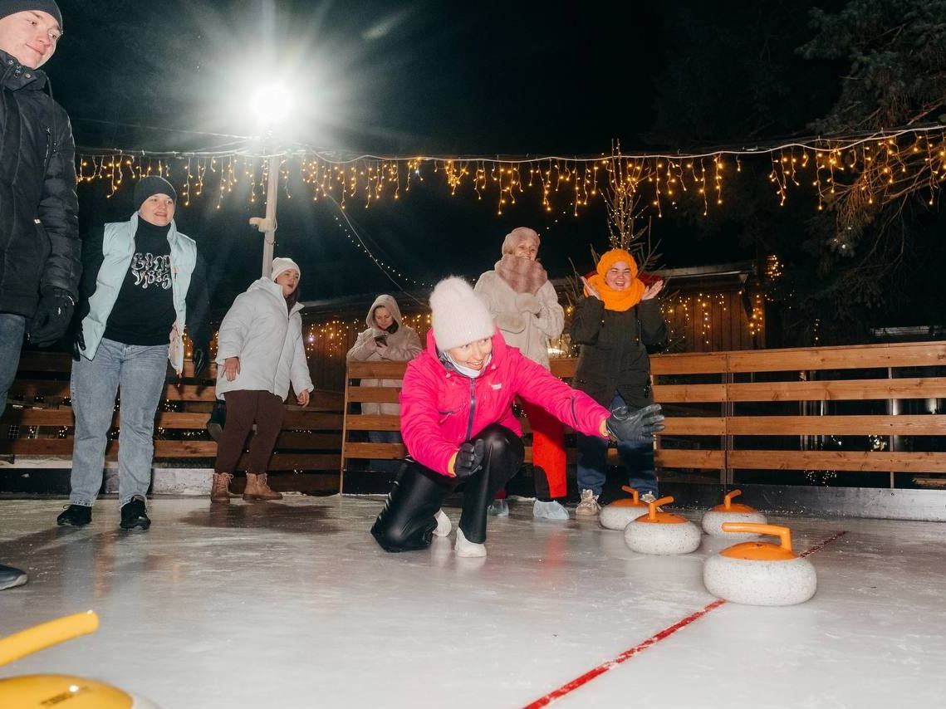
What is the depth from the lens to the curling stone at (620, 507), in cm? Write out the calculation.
Edges: (637, 491), (602, 527)
Physical size across the view ~ 25.6 cm
Apparent size = sqrt((637 - 602)**2 + (527 - 491)**2) = 50 px
Focal length ~ 760 px
Distance = focal length * physical size / apparent size = 760 * 25.6 / 50 = 389.1 cm
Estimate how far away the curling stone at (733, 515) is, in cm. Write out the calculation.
Edges: (702, 529), (741, 491)
Physical size across the view ~ 25.9 cm
Apparent size = sqrt((741 - 702)**2 + (529 - 491)**2) = 54 px
Distance = focal length * physical size / apparent size = 760 * 25.9 / 54 = 364.5 cm
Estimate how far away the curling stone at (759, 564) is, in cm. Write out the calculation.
Edges: (702, 572), (816, 572)
Physical size across the view ~ 32.7 cm
Apparent size = 816 - 702 = 114 px
Distance = focal length * physical size / apparent size = 760 * 32.7 / 114 = 218.0 cm
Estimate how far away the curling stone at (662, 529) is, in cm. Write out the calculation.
Edges: (623, 532), (701, 532)
Physical size across the view ~ 31.5 cm
Apparent size = 701 - 623 = 78 px
Distance = focal length * physical size / apparent size = 760 * 31.5 / 78 = 306.9 cm
